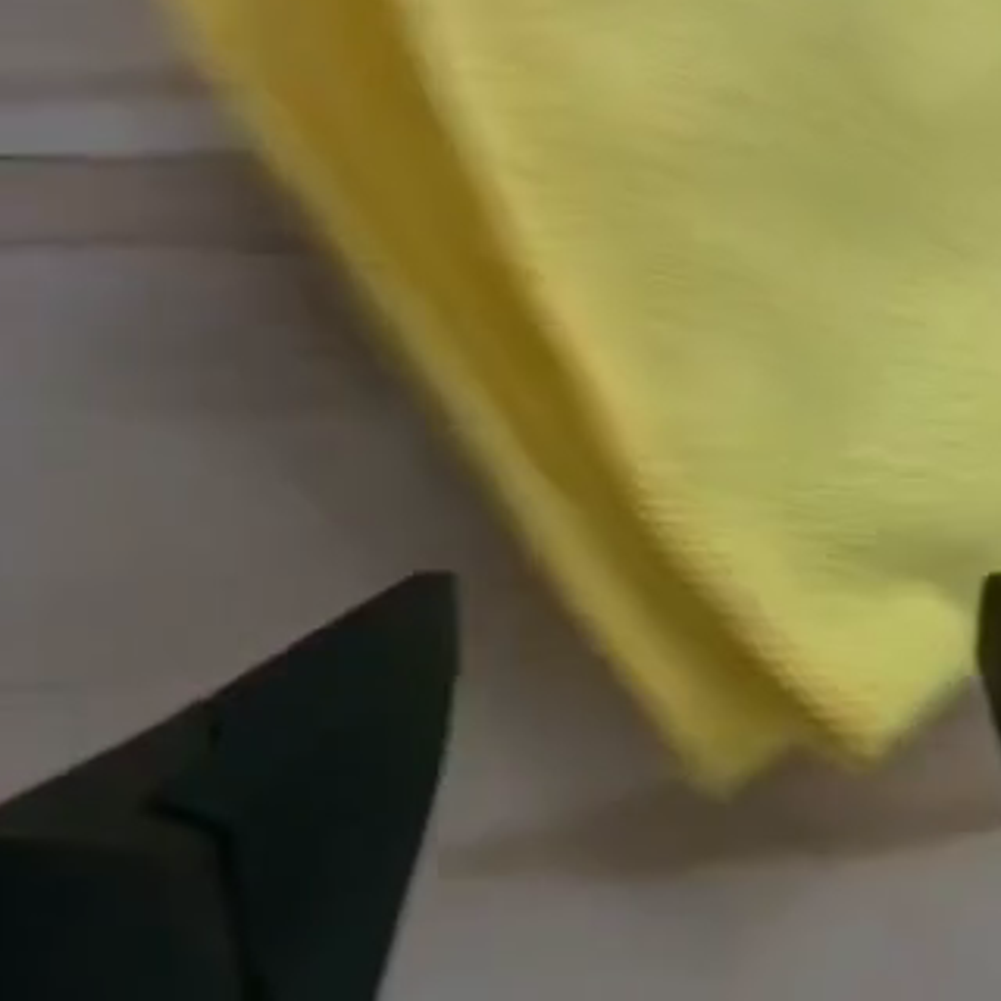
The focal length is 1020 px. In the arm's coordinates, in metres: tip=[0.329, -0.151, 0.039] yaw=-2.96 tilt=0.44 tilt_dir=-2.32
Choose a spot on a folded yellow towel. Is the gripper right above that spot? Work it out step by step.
Folded yellow towel: pixel (889, 251)
Spot straight below the gripper: (636, 566)
Offset right in the picture ≈ 0.041 m
Offset up in the picture ≈ 0.044 m
Picture right, in the arm's axes = (cos(yaw), sin(yaw)) = (cos(-2.96), sin(-2.96)) = (-0.984, -0.181)
Picture up, in the arm's axes = (-sin(yaw), cos(yaw)) = (0.181, -0.984)
Move = offset right × picture right + offset up × picture up = 0.041 × (-0.984, -0.181) + 0.044 × (0.181, -0.984) = (-0.032, -0.051) m
Goal = tip + move = (0.329, -0.151) + (-0.032, -0.051) = (0.297, -0.202) m
Distance to move = √((-0.032)² + (-0.051)²) = 0.060 m
Lined up (within 0.02 m)? 0.060 ≥ 0.02, so no
